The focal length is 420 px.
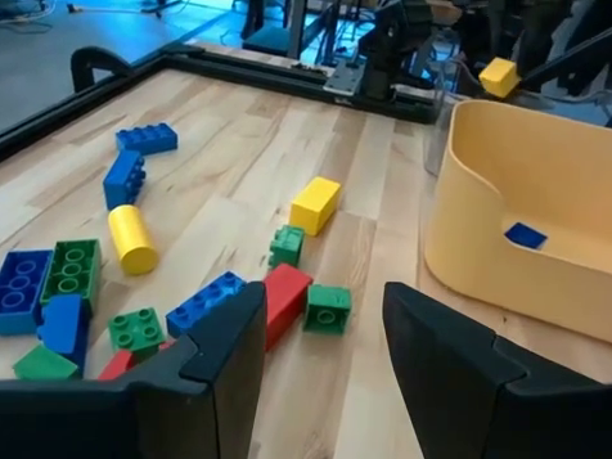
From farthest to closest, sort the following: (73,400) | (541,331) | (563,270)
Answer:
1. (541,331)
2. (563,270)
3. (73,400)

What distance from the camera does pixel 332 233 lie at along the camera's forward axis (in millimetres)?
422

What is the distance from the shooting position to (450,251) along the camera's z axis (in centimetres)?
35.5

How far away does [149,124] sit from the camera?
0.55 m

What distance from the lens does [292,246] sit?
1.146ft

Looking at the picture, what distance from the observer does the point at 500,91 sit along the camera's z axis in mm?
545

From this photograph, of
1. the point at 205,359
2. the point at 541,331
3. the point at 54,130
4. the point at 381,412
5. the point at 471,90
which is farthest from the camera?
the point at 471,90

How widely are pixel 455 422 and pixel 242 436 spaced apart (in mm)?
41

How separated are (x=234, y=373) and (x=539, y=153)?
0.46 m

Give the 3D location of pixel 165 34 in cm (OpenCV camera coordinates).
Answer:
(-133.6, -184.9, 387.5)

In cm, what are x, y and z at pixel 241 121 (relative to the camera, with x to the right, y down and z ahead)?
(-9.4, -15.5, 59.7)

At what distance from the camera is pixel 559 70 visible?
0.58 metres

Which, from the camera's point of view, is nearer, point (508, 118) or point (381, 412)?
point (381, 412)

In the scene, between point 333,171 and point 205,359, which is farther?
point 333,171

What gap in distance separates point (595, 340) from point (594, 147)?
189mm

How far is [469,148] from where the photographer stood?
45.0 cm

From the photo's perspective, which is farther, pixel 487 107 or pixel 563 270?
pixel 487 107

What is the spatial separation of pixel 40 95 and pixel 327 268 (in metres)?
2.92

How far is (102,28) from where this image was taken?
3.78 meters

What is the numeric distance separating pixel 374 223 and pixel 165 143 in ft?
0.87

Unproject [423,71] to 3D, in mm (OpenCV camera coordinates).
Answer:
(203, -275, 734)

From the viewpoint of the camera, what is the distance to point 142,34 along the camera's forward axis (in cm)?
378.4
